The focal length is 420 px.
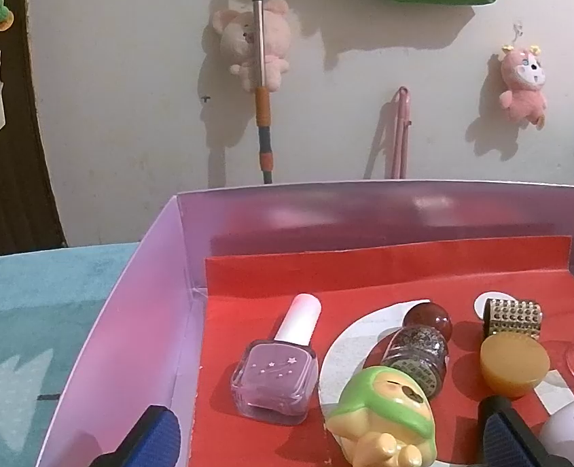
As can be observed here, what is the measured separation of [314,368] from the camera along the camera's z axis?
184 mm

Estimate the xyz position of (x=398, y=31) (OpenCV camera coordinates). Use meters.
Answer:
(0.287, -0.566, 1.034)

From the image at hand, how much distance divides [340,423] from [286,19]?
107.1cm

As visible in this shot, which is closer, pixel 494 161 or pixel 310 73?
pixel 310 73

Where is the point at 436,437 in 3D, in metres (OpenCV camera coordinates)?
(0.065, 0.089, 0.161)

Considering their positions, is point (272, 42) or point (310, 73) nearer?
point (272, 42)

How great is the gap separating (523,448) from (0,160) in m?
1.201

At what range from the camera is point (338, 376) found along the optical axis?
0.198 meters

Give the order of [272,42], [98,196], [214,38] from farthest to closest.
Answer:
1. [98,196]
2. [214,38]
3. [272,42]

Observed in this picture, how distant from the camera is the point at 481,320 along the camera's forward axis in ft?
0.745

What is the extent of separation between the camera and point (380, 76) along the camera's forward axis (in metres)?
1.091

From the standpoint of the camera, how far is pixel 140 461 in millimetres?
83

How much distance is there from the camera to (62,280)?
0.300m

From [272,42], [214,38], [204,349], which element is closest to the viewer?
[204,349]

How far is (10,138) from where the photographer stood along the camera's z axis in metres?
0.953

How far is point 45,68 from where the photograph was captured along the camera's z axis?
102.9 cm

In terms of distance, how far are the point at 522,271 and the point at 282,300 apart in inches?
6.65

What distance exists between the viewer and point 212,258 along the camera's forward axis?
250mm

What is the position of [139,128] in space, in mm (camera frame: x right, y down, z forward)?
(-426, -311, 1140)

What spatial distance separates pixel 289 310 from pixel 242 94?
995 millimetres

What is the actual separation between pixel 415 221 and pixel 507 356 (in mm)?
106

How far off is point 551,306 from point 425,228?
99 millimetres

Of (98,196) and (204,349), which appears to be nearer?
(204,349)
